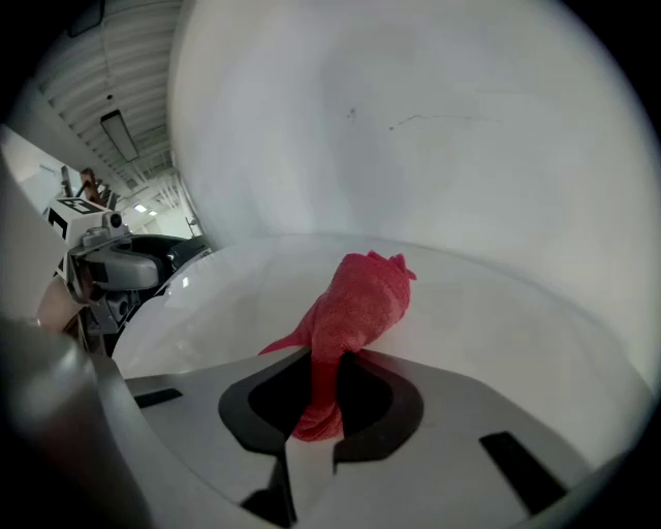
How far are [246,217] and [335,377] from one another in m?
0.71

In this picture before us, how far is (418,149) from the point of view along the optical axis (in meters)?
0.15

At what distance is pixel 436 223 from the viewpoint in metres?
0.19

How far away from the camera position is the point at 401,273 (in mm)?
109

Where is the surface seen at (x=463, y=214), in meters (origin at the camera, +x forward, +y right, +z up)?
(0.156, 0.166, 0.064)

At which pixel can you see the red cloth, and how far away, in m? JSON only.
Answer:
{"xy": [356, 301], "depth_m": 0.098}

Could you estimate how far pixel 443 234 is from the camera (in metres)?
0.19

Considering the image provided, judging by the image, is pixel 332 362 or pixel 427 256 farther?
pixel 427 256

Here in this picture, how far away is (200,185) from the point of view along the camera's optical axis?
0.94 m

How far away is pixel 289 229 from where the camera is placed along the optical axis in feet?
1.48

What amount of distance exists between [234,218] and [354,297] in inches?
33.93

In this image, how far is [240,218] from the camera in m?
0.68

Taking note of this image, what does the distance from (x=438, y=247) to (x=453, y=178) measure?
9.9cm

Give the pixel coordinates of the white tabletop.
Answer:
[496, 311]

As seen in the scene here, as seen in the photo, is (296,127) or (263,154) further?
(263,154)

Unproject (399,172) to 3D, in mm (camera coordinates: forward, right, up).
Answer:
(183, 93, 126)

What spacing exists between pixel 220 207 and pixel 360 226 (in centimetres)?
96.9

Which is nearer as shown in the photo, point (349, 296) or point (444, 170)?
point (349, 296)

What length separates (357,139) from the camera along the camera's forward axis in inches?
7.51
